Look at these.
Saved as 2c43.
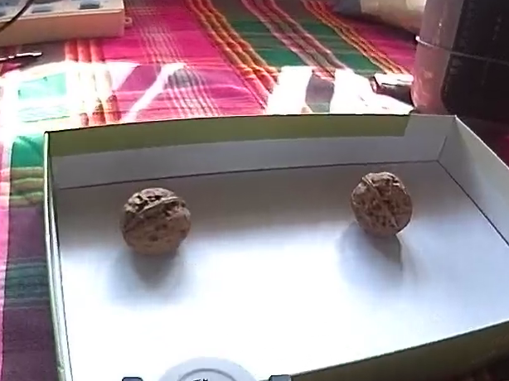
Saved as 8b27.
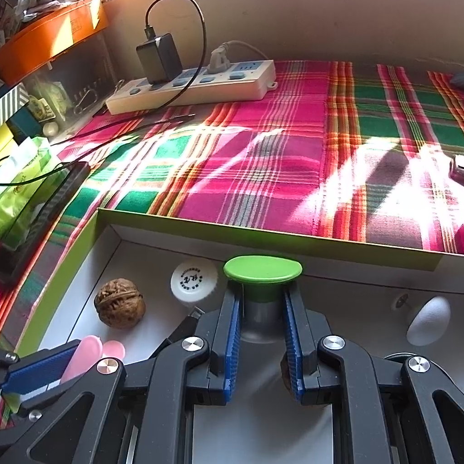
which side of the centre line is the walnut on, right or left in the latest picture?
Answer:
left
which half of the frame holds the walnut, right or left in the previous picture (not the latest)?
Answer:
left
